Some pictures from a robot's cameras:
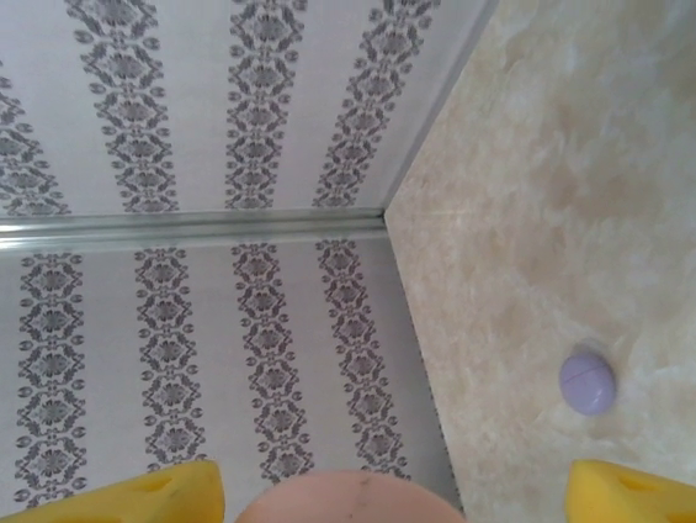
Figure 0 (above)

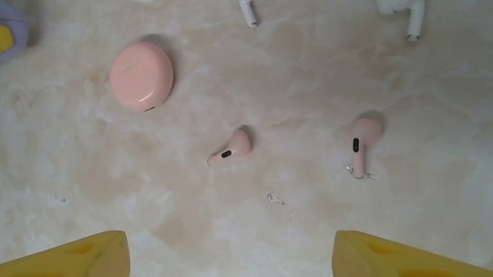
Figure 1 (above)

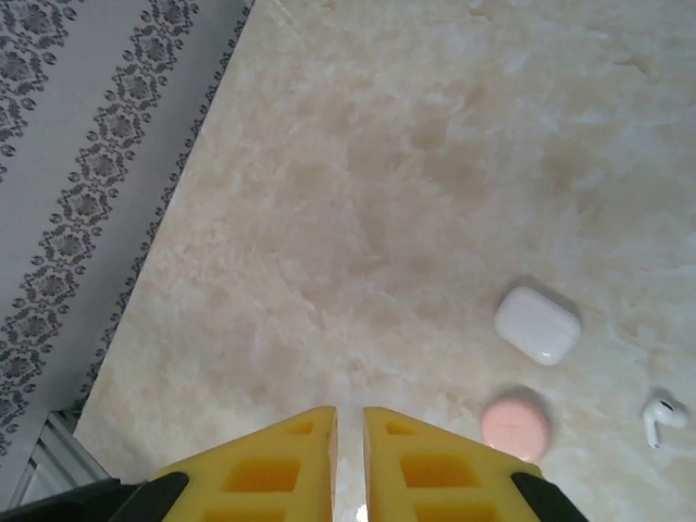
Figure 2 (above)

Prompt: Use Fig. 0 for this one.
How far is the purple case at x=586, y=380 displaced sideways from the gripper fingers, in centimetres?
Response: Maybe 15.3 centimetres to the right.

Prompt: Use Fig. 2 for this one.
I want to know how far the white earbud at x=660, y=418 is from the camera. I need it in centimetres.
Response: Maybe 28.1 centimetres.

